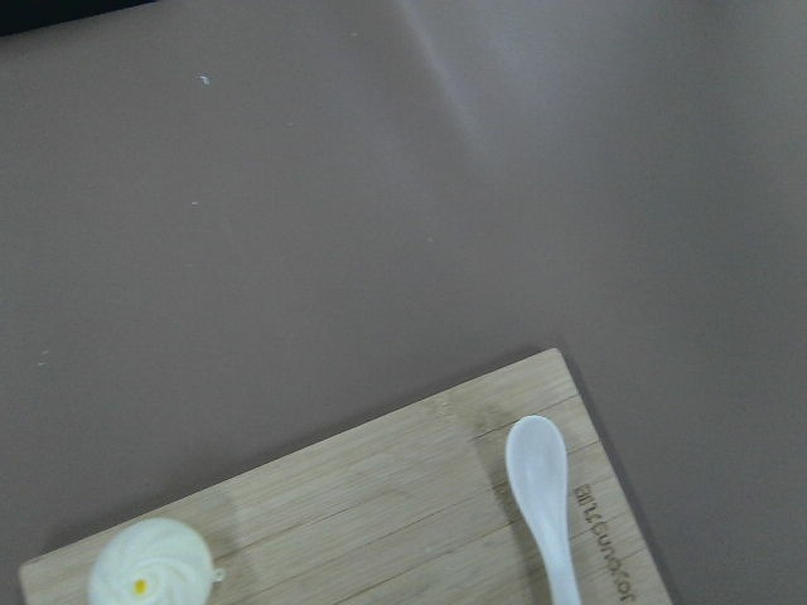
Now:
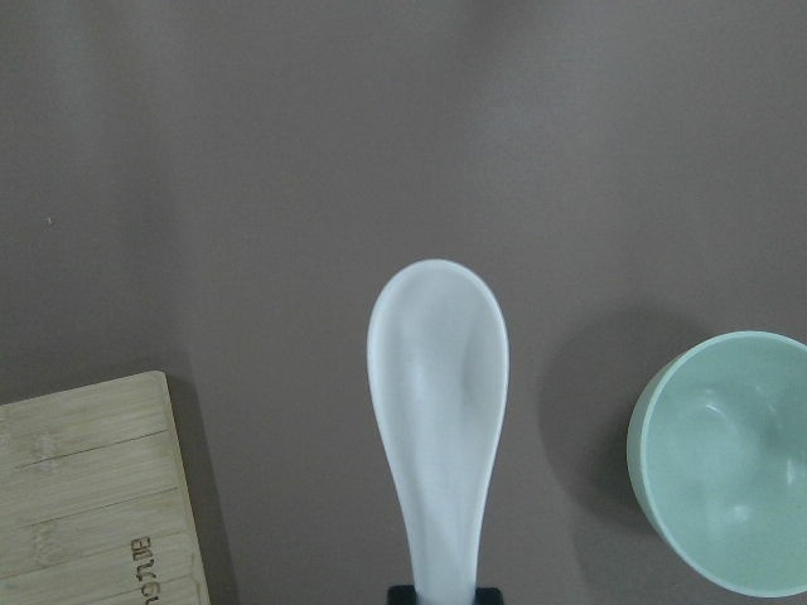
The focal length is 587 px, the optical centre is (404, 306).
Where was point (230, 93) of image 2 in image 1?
[539, 121]
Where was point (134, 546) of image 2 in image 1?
[577, 494]
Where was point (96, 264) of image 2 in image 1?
[471, 269]
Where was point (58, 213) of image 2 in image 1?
[431, 232]
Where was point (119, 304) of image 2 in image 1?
[497, 300]
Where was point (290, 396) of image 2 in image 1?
[650, 359]
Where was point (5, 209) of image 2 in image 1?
[388, 233]
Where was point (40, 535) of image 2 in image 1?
[501, 495]
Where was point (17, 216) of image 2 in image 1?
[398, 237]
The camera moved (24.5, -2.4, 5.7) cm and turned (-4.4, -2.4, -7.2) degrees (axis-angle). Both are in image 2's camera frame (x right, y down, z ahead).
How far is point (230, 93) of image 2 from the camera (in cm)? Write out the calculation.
Same point in image 1: (539, 121)
Lens distortion: small
Corrected for the turn = (539, 121) rotated by (4.4, 2.4, 7.2) degrees = (595, 89)
Disparity in x = 595 - 230 = 365 px
Pixels from centre = 595 - 404 = 191 px
Depth = (focal length × move right - pixels from centre × move ahead) / disparity = (587 × 24.5 - 191 × 5.7) / 365 = (14381.5 - 1088.7) / 365 = 13292.8 / 365 = 36.4 cm
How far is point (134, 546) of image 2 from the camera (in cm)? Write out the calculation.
Same point in image 1: (577, 494)
Lens distortion: small
Corrected for the turn = (577, 494) rotated by (4.4, 2.4, 7.2) degrees = (578, 469)
Disparity in x = 578 - 134 = 444 px
Pixels from centre = 578 - 404 = 174 px
Depth = (focal length × move right - pixels from centre × move ahead) / disparity = (587 × 24.5 - 174 × 5.7) / 444 = (14381.5 - 991.8) / 444 = 13389.7 / 444 = 30.2 cm
